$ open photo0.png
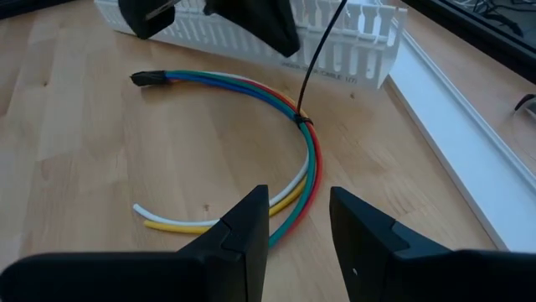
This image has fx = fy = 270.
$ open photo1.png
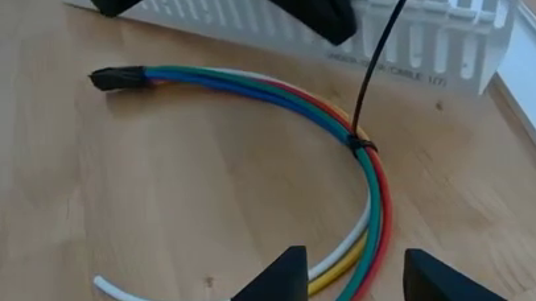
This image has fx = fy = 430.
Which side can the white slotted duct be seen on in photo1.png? right
